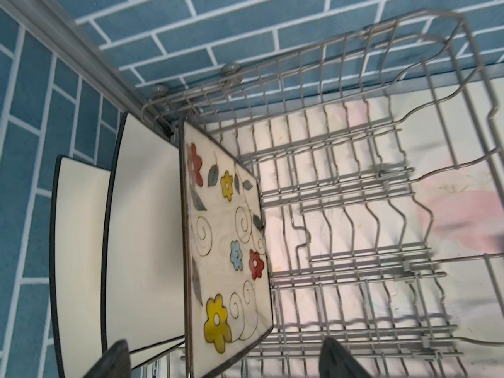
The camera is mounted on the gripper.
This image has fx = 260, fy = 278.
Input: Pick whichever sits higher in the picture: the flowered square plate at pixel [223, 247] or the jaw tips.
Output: the flowered square plate at pixel [223, 247]
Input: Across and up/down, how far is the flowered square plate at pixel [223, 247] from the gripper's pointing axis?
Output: left 0.2 cm; down 8.6 cm
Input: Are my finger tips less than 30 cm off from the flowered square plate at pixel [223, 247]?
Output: yes
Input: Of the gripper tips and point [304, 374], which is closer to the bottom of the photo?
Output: point [304, 374]
